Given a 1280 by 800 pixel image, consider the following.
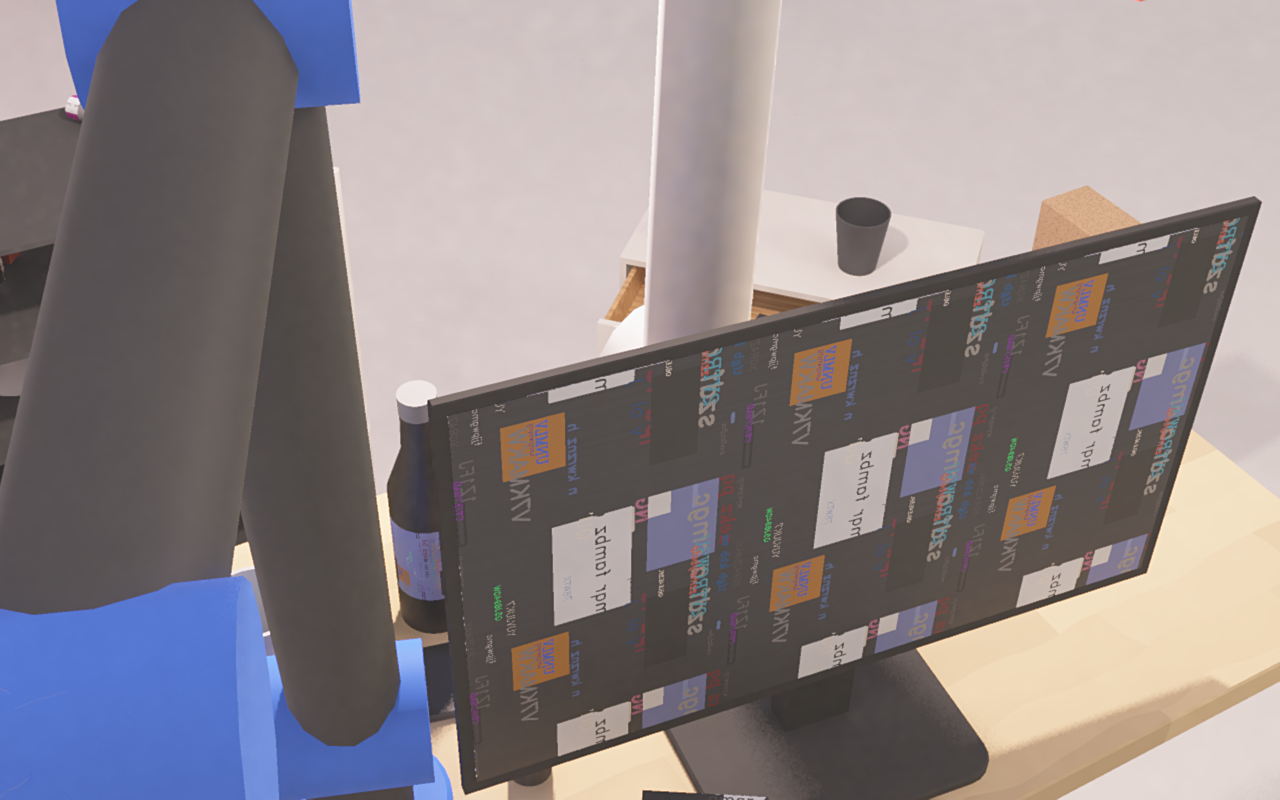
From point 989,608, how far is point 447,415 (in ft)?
1.71

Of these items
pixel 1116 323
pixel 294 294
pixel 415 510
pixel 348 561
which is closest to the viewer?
pixel 294 294

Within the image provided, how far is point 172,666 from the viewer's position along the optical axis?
452mm

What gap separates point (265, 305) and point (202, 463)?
0.08 metres

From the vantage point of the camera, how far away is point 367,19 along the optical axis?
4.15 meters

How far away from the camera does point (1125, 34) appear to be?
4.15 metres

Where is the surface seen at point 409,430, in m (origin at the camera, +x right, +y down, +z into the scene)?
(-0.171, 0.023, 1.210)

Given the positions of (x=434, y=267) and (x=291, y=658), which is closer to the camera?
(x=291, y=658)

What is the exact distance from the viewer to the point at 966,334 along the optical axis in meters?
1.03

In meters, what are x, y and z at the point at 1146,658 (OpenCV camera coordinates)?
(0.411, 0.210, 1.322)

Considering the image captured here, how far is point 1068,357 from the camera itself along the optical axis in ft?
3.56

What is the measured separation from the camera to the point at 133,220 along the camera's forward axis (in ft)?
1.79

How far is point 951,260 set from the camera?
2633 mm

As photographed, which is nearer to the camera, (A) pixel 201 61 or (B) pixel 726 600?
(A) pixel 201 61

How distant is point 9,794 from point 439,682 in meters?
0.85

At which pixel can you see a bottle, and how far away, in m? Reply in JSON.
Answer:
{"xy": [416, 515], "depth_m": 1.244}

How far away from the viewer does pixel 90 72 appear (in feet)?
2.03

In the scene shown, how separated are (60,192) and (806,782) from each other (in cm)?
133.9
